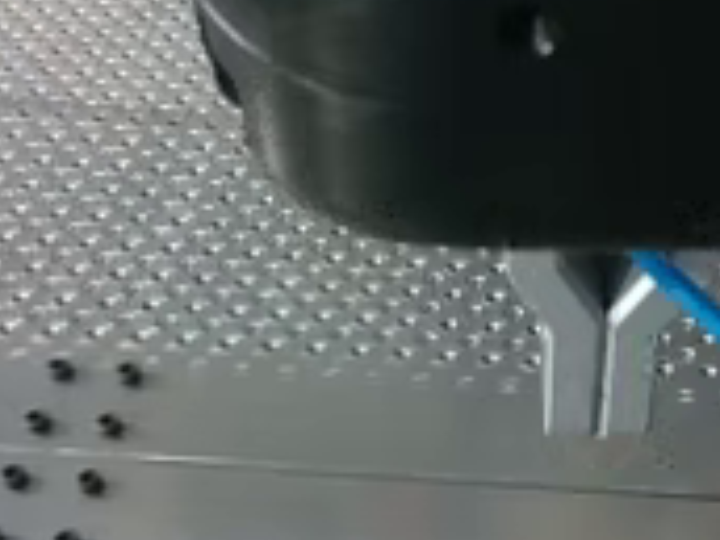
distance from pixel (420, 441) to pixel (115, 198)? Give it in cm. approx. 22.3 cm
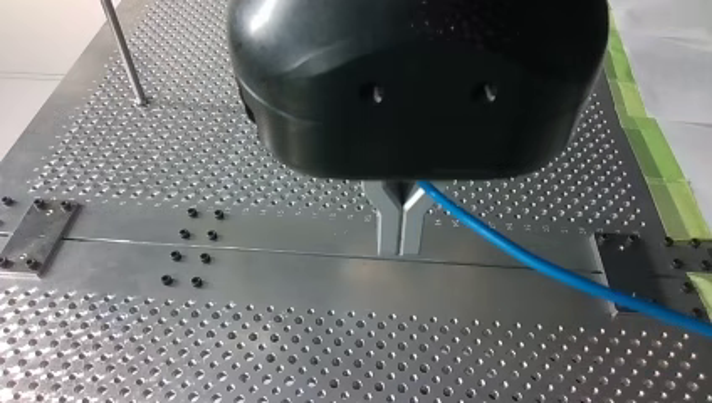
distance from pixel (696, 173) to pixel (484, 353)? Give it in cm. approx. 38.6 cm
